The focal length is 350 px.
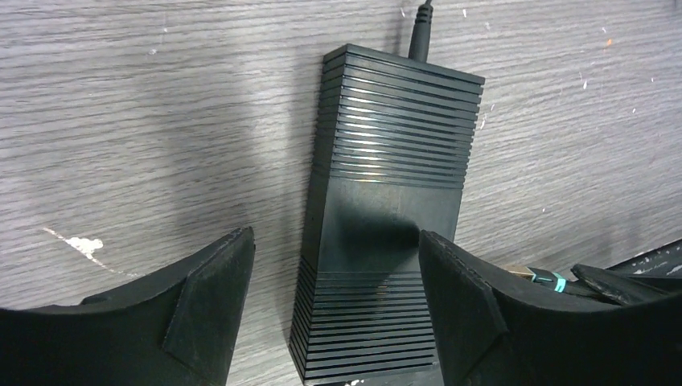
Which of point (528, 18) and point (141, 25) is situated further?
point (528, 18)

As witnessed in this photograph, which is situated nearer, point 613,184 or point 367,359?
point 367,359

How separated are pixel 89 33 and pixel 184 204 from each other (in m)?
0.069

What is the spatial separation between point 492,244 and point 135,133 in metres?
0.189

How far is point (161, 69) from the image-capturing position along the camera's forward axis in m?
0.131

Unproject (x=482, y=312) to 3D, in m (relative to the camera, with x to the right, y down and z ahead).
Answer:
(0.033, 0.027, 0.081)

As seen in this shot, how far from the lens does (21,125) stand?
12.0cm

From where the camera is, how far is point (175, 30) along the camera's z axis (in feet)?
0.427

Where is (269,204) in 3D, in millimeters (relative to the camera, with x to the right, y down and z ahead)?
(-31, 4, 154)

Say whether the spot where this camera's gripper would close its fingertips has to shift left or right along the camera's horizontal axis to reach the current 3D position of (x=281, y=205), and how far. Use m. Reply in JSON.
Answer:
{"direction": "left", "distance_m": 0.024}

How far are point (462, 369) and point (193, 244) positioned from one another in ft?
0.367

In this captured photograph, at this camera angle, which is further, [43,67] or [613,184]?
[613,184]

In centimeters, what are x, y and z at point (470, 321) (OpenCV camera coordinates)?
(3.3, 3.2, 8.8)

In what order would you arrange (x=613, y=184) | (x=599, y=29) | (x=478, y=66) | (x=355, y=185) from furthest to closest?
(x=613, y=184) → (x=599, y=29) → (x=478, y=66) → (x=355, y=185)

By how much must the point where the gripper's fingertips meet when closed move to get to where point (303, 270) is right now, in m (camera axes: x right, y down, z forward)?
(-0.014, 0.016, 0.007)

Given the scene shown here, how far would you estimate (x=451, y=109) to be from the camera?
14.6 cm

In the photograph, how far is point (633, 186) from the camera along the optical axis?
9.30 inches

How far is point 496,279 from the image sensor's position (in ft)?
0.290

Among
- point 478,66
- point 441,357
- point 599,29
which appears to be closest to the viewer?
point 441,357

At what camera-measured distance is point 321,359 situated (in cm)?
14.7

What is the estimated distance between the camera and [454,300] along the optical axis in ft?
0.330

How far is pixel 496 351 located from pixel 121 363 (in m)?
0.073

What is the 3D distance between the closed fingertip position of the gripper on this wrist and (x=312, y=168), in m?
0.031

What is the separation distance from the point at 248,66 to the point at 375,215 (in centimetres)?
8.0

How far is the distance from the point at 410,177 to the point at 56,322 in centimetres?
12.2

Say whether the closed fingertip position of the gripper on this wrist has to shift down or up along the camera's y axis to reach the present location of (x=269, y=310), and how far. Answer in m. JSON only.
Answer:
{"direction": "down", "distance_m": 0.036}

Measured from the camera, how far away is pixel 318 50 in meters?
0.149
